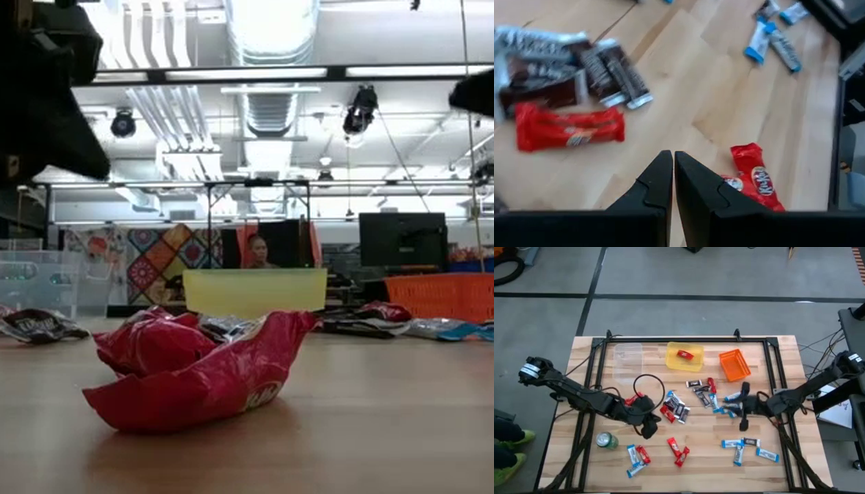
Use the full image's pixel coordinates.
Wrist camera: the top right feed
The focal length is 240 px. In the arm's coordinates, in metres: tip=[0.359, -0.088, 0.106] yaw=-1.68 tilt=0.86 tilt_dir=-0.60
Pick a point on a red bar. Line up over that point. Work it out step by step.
Red bar: pixel (569, 127)
Going straight down, the gripper lands at: (602, 185)
Error right in the picture ~ -0.036 m
Error up in the picture ~ 0.040 m
Picture right, in the arm's axes = (cos(yaw), sin(yaw)) = (cos(-1.68), sin(-1.68)) = (-0.109, -0.994)
Picture up, in the arm's axes = (-sin(yaw), cos(yaw)) = (0.994, -0.109)
Move = error right * picture right + error up * picture up = -0.036 * (-0.109, -0.994) + 0.040 * (0.994, -0.109) = (0.044, 0.031) m
Target = tip + move = (0.359, -0.088) + (0.044, 0.031) = (0.403, -0.057) m
Length of the move = sqrt(0.044**2 + 0.031**2) = 0.054 m
Lined up before moving (within 0.02 m)? 0.054 >= 0.02, so no
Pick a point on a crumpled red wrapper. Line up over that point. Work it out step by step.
Crumpled red wrapper: pixel (754, 171)
Going straight down, the gripper lands at: (602, 185)
Error right in the picture ~ 0.157 m
Error up in the picture ~ 0.019 m
Picture right, in the arm's axes = (cos(yaw), sin(yaw)) = (cos(-1.68), sin(-1.68)) = (-0.109, -0.994)
Picture up, in the arm's axes = (-sin(yaw), cos(yaw)) = (0.994, -0.109)
Move = error right * picture right + error up * picture up = 0.157 * (-0.109, -0.994) + 0.019 * (0.994, -0.109) = (0.002, -0.158) m
Target = tip + move = (0.359, -0.088) + (0.002, -0.158) = (0.361, -0.246) m
Length of the move = sqrt(0.002**2 + (-0.158)**2) = 0.158 m
Lined up before moving (within 0.02 m)? 0.158 >= 0.02, so no
